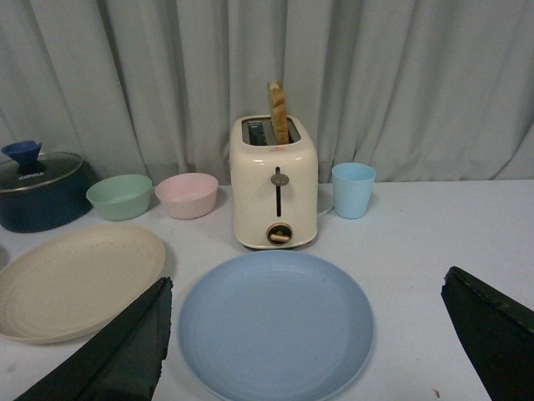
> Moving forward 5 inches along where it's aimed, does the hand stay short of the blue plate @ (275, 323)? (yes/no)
Yes.
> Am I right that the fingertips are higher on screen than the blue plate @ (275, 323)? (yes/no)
Yes.
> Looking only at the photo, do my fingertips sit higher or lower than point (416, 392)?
Higher.
